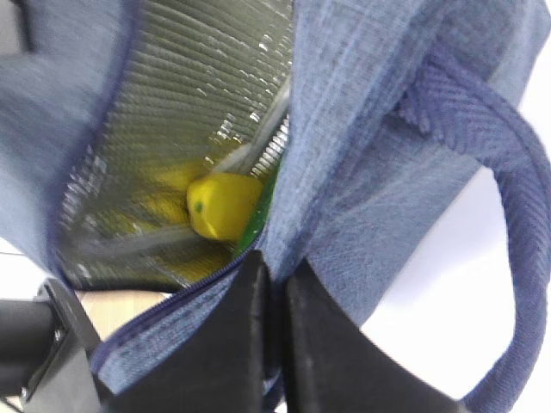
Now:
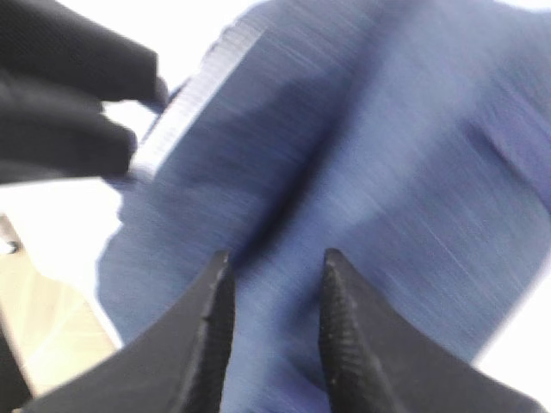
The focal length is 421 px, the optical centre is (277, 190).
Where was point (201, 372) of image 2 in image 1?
on the gripper
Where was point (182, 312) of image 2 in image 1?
on the gripper
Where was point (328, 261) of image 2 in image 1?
on the gripper
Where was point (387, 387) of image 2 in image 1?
on the gripper
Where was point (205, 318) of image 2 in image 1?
on the gripper
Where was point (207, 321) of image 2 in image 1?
on the gripper
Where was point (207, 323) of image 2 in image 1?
on the gripper
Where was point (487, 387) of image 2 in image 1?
on the gripper
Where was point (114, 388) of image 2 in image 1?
on the gripper
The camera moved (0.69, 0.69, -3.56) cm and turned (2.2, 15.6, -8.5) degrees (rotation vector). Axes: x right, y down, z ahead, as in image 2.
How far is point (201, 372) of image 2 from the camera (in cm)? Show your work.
Match in image 1: it moves with the camera, so can't triangulate
Estimated depth ≈ 7.7 cm
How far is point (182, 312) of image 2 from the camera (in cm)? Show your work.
Match in image 1: it moves with the camera, so can't triangulate
Estimated depth ≈ 8.5 cm
